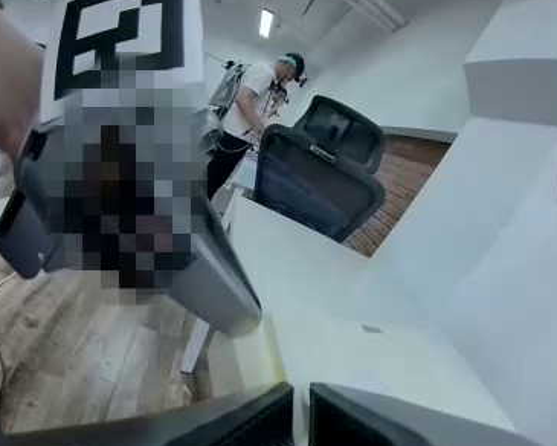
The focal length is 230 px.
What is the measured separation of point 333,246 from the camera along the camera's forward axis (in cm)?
66.7

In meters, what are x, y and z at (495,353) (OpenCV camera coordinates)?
(0.509, 0.287, 0.340)

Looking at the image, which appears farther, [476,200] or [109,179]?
[476,200]

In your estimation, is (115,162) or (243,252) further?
(243,252)

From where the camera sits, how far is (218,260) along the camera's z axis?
114 mm

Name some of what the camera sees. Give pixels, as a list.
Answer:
- person (272,87)

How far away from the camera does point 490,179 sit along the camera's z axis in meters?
0.548

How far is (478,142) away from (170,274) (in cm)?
97.7

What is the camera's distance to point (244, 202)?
0.603 meters

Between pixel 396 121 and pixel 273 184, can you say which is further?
pixel 396 121

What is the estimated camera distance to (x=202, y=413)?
0.066m

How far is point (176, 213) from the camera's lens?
96 millimetres

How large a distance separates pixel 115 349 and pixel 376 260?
113.9 centimetres

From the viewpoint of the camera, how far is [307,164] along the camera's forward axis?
0.803 m

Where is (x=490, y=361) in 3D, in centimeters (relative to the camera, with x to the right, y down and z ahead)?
(49.8, 30.6, 33.9)

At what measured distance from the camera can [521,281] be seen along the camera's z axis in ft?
1.192

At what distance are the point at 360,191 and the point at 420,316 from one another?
450mm

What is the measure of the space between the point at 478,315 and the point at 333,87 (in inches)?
123.43
